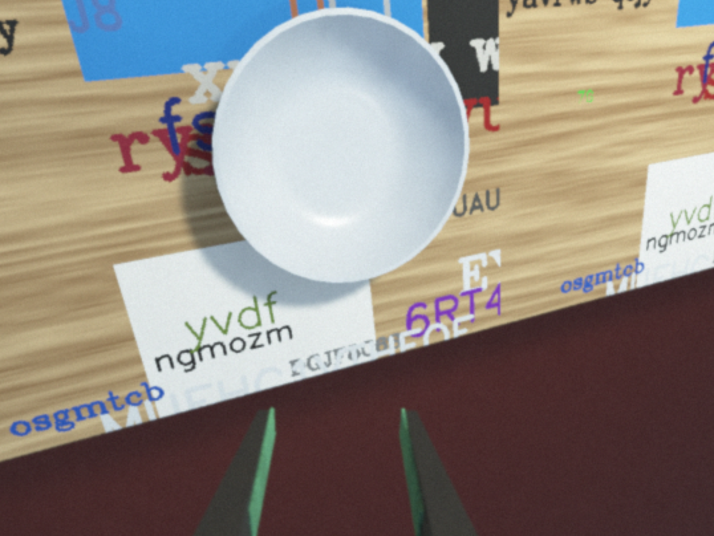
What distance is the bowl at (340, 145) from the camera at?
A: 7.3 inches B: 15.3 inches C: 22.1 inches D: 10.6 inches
D
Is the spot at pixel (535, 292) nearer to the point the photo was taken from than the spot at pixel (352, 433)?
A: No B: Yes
B
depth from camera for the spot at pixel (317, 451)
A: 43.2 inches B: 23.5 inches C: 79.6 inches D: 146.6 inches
A
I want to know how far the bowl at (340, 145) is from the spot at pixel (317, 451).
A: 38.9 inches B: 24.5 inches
A
